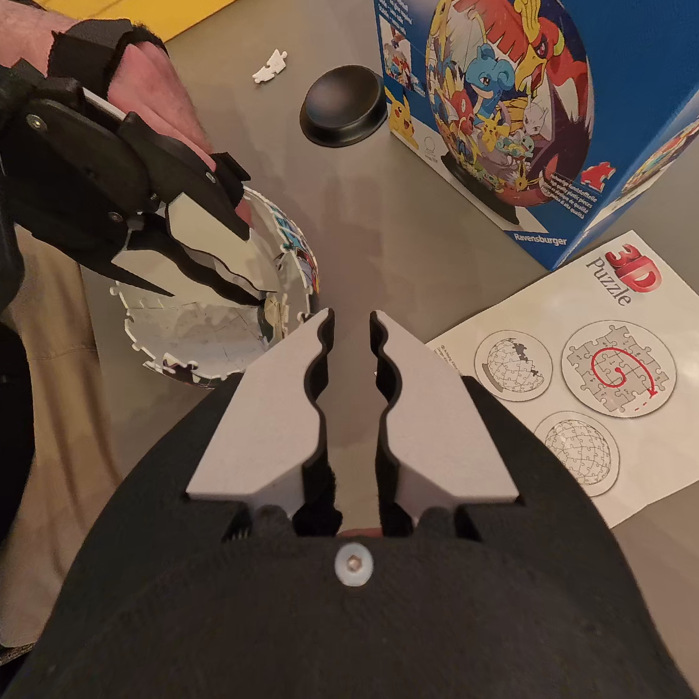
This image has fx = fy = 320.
point (598, 155) / point (681, 523) distance (mm) = 206
camera-to-point (568, 225) distance (mm) = 187
farther object (point (625, 392) | point (598, 155)) = point (625, 392)
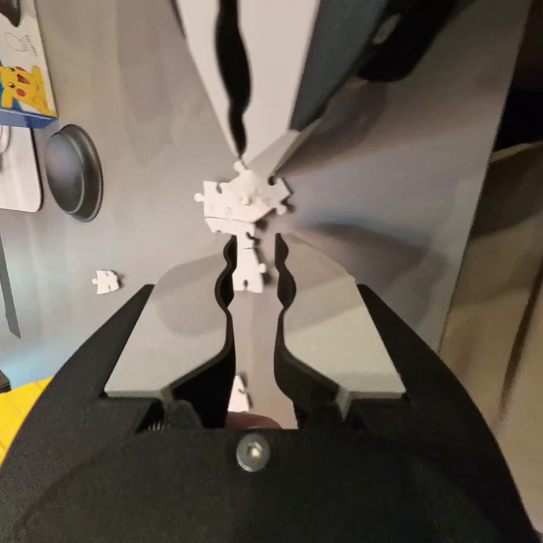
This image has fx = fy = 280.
point (388, 377) / point (515, 476) distance (mm) = 145
camera-to-point (496, 424) distance (mm) = 149
farther object (point (388, 377) | point (129, 154)) = point (129, 154)
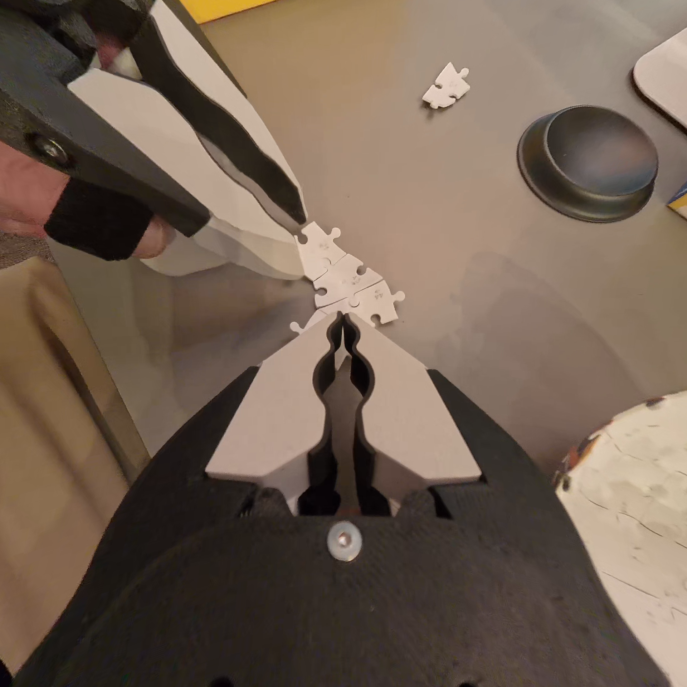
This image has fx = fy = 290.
point (647, 365) / point (64, 492) distance (mm) = 317
camera-to-point (64, 492) distance (mm) = 145
farther object (point (592, 27) | point (228, 273)) = point (592, 27)
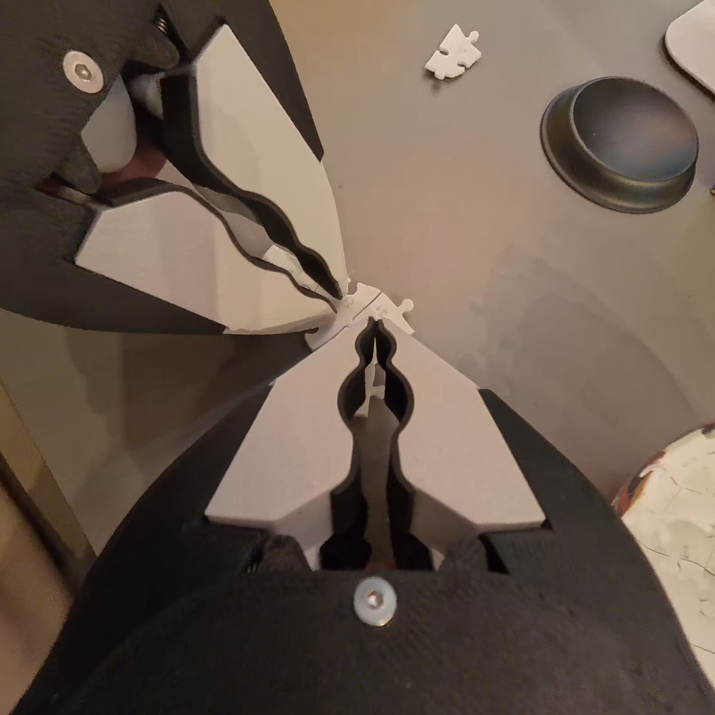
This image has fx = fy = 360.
point (395, 57) / point (112, 147) distance (mm) = 185
camera-to-point (395, 57) distance (mm) = 206
farther object (point (291, 203) | point (689, 209)) = point (689, 209)
